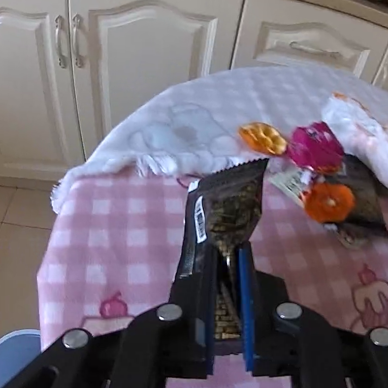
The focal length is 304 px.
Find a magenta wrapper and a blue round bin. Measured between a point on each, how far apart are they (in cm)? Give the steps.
Magenta wrapper: pixel (313, 147), depth ≈ 19.7 cm
Blue round bin: pixel (13, 359), depth ≈ 45.5 cm
Difference in the image plane ≈ 67.7 cm
Depth difference = 45.5 - 19.7 = 25.8 cm
Straight-line distance = √(difference in the image plane² + depth difference²) = √(67.7² + 25.8²) = 72.4 cm
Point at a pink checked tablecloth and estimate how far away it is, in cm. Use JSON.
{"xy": [134, 241], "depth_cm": 17.5}
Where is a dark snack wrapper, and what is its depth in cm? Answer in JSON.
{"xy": [230, 212], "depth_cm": 13.0}
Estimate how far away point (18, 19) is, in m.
0.552
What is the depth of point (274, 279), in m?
0.098
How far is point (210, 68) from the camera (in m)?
0.722
